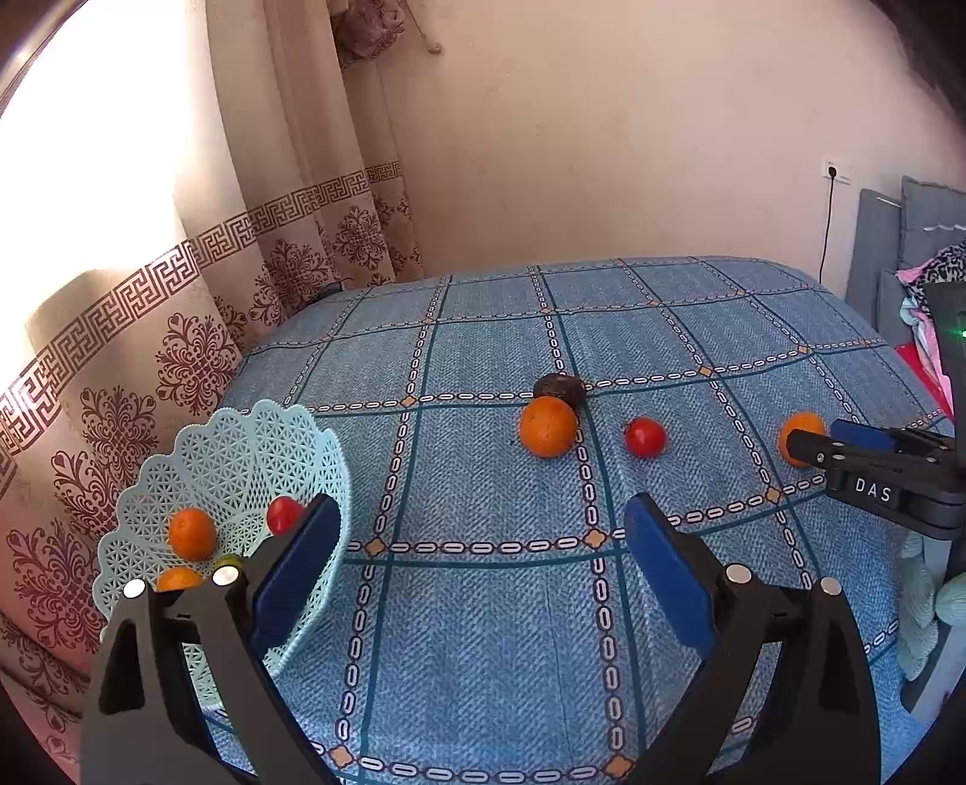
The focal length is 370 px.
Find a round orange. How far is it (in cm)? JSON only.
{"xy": [548, 423], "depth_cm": 22.1}
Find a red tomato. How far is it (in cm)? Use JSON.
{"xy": [283, 511], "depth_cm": 19.5}
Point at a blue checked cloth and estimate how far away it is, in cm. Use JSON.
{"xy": [494, 636], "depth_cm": 15.4}
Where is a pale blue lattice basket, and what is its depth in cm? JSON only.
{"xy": [226, 467], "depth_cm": 23.2}
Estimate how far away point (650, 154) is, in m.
0.818
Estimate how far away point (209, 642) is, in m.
0.044
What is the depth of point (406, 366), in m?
0.331
